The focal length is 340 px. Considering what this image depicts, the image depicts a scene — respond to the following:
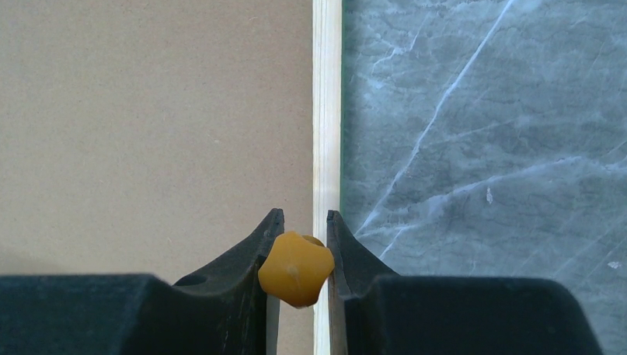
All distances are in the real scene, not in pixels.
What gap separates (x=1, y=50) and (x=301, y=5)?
0.647 feet

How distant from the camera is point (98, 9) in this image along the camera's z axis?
20.0 centimetres

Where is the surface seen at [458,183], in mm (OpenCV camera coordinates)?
(83, 4, 190)

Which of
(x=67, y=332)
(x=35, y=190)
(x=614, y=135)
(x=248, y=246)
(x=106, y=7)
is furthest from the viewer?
(x=35, y=190)

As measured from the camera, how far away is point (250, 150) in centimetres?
19.9

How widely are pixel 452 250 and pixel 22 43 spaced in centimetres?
29.5

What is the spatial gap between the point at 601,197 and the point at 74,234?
322 mm

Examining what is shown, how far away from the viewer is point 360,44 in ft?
0.614

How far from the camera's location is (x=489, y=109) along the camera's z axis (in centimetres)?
18.1

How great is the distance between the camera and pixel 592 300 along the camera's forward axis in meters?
0.187

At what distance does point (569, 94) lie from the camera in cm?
17.3

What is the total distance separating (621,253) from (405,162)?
0.418 feet

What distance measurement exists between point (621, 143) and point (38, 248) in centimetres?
36.4

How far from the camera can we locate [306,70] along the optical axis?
186 millimetres

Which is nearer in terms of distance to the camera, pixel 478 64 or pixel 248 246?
pixel 248 246

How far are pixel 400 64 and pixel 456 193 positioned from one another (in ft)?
0.261

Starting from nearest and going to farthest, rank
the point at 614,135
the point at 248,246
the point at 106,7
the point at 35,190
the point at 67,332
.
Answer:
the point at 67,332 < the point at 248,246 < the point at 614,135 < the point at 106,7 < the point at 35,190

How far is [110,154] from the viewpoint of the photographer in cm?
21.4

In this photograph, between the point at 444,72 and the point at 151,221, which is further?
the point at 151,221

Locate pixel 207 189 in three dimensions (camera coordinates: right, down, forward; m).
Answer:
(-0.064, 0.007, 0.207)

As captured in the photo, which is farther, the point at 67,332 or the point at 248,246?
the point at 248,246

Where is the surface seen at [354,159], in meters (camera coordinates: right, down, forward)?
(0.024, -0.011, 0.198)

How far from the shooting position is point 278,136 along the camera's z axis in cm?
19.5
